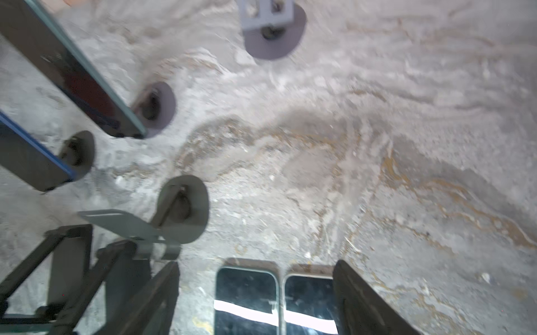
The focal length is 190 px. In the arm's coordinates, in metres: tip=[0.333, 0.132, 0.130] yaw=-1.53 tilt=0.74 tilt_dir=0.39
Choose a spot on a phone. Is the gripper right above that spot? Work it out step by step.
Phone: pixel (247, 287)
Going straight down, the gripper lands at: (290, 240)
Offset right in the image ≈ -0.046 m
Offset up in the image ≈ -0.046 m
Image right, in the arm's axes = (cos(yaw), sin(yaw)) = (cos(-1.53), sin(-1.53)) = (0.041, -0.999)
Image up, in the arm's axes = (-sin(yaw), cos(yaw)) = (0.999, 0.041)
Move = offset right × image right + offset up × image up = -0.046 × (0.041, -0.999) + (-0.046) × (0.999, 0.041) = (-0.048, 0.044) m
New position = tip + move = (0.333, 0.132) + (-0.048, 0.044) = (0.285, 0.176) m
Distance to move = √((-0.048)² + 0.044²) = 0.065 m
Lined up (within 0.02 m)? 0.065 ≥ 0.02, so no
